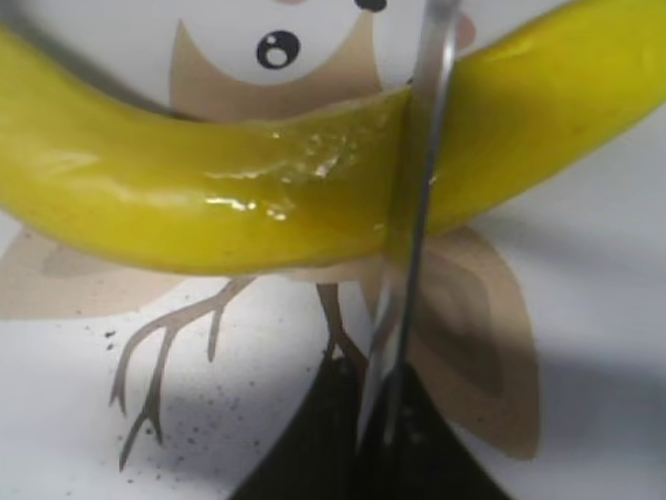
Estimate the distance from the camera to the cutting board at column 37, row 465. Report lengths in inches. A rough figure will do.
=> 6 inches
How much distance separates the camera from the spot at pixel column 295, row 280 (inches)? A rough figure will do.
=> 6 inches
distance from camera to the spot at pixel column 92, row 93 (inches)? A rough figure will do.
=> 5 inches
